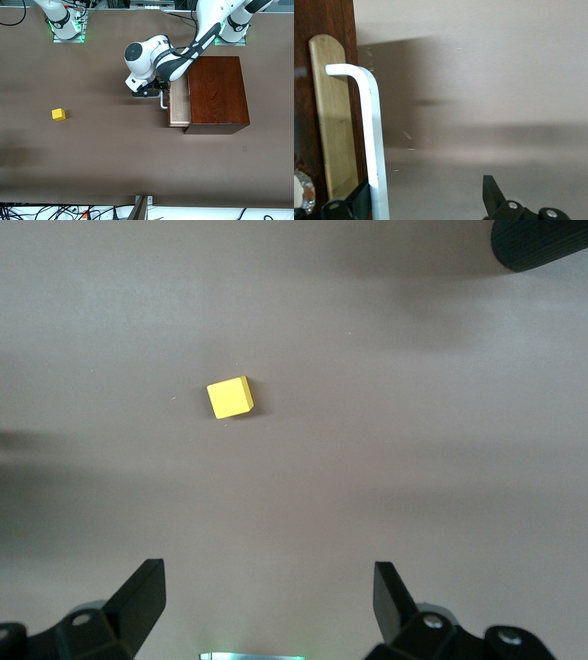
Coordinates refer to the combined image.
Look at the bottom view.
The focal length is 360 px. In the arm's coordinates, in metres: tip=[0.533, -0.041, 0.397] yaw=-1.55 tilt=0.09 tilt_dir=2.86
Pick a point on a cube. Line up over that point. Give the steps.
Cube: pixel (231, 397)
Spot straight below the gripper: (293, 427)
Gap right in the picture ~ -0.085 m
Gap up in the picture ~ 0.053 m
Picture right, in the arm's axes = (cos(yaw), sin(yaw)) = (cos(-1.55), sin(-1.55)) = (0.021, -1.000)
Picture up, in the arm's axes = (-sin(yaw), cos(yaw)) = (1.000, 0.021)
Move = gap right * picture right + gap up * picture up = -0.085 * (0.021, -1.000) + 0.053 * (1.000, 0.021) = (0.051, 0.086) m
Target = tip + move = (0.533, -0.041) + (0.051, 0.086) = (0.584, 0.045) m
Length of the move = sqrt(0.051**2 + 0.086**2) = 0.100 m
Lined up already (within 0.02 m)? 0.100 >= 0.02, so no
